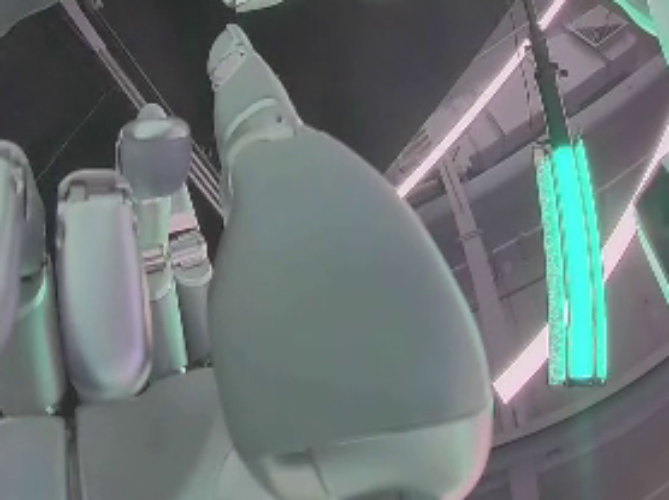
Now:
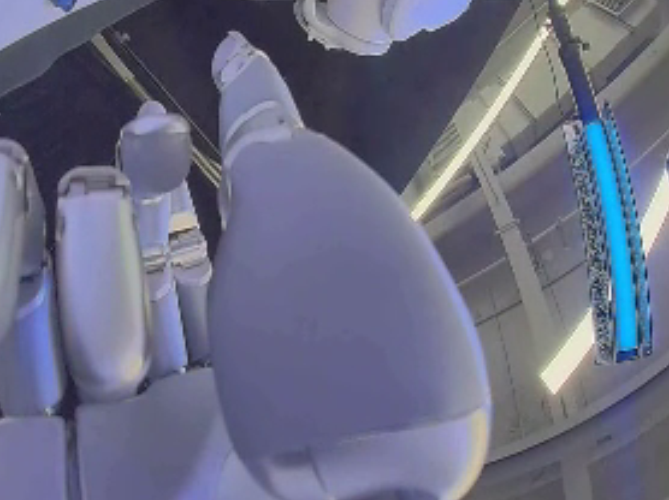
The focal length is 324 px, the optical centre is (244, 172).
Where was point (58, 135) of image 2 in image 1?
[22, 99]
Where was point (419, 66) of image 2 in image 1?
[395, 68]
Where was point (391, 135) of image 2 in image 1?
[360, 133]
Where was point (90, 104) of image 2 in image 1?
[56, 70]
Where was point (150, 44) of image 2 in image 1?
[123, 14]
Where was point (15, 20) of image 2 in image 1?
out of view
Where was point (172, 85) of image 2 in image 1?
[146, 60]
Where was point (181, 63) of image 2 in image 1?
[156, 39]
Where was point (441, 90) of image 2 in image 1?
[415, 94]
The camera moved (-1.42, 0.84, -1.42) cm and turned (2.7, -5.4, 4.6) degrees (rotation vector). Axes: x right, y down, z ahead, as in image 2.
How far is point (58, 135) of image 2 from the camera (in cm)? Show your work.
Same point in image 1: (22, 99)
Lens distortion: too large to triangulate
Depth by eye ≈ 74.5 cm
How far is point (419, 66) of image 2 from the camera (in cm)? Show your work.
Same point in image 1: (395, 68)
Lens distortion: too large to triangulate
Depth by eye ≈ 119.4 cm
